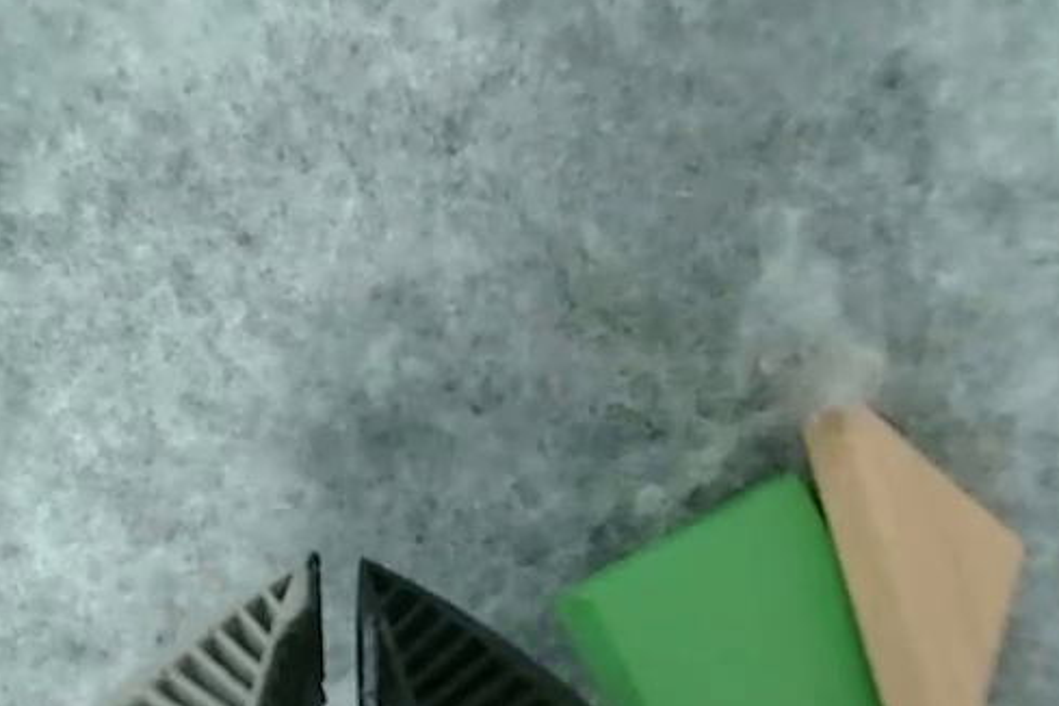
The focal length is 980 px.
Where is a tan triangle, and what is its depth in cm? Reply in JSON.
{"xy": [910, 574], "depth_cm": 11.1}
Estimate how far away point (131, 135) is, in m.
0.122
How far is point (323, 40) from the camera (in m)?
0.121
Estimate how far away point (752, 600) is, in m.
0.113
